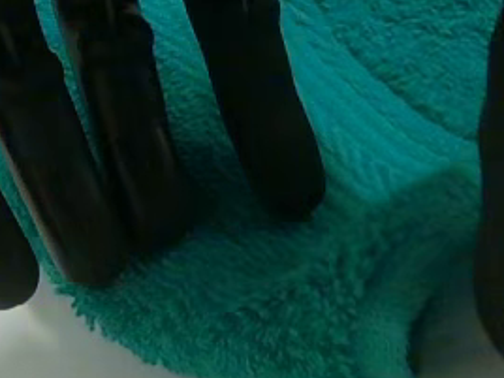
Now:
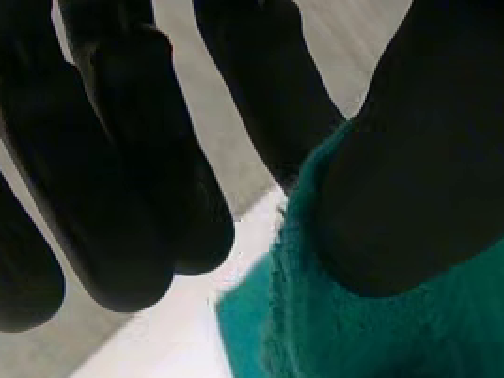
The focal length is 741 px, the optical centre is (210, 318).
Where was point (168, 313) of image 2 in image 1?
out of view
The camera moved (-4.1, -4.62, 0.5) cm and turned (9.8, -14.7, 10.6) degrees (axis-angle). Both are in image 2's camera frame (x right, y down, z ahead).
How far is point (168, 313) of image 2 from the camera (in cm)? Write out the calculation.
In image 1: out of view, so can't triangulate
Estimated depth ≈ 57.4 cm
